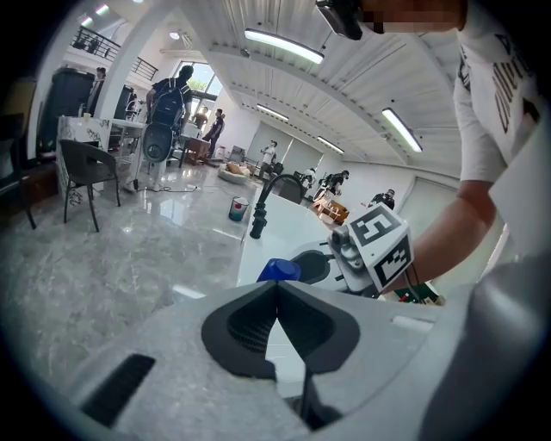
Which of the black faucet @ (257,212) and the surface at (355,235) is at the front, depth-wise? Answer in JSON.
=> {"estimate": "surface at (355,235)"}
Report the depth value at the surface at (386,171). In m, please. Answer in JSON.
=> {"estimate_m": 3.433}
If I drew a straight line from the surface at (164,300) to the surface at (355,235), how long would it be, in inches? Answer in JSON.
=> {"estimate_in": 38.8}
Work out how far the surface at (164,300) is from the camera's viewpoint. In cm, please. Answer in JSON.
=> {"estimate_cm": 55.8}
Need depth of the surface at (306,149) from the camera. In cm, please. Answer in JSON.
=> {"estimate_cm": 471.6}
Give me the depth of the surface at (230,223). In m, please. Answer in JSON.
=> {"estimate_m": 1.631}
